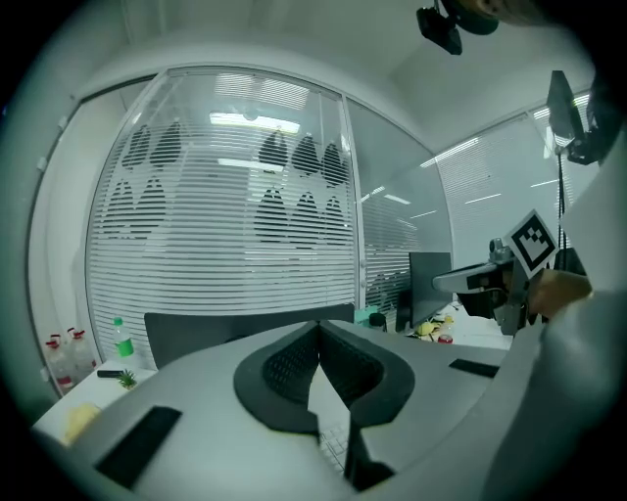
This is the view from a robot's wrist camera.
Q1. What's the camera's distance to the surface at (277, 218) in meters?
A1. 0.582m.

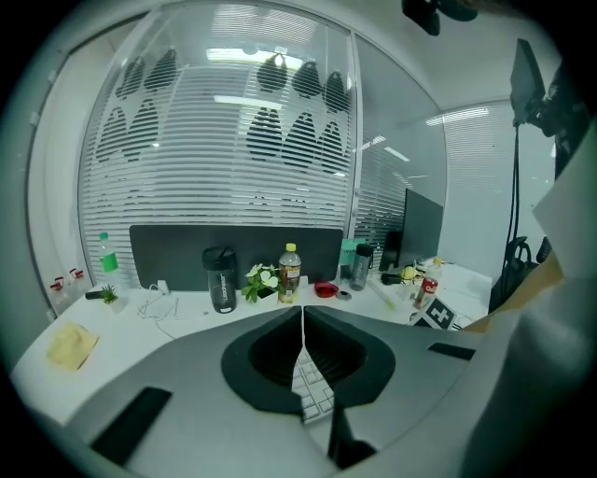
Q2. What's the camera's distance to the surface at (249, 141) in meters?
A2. 0.440m.

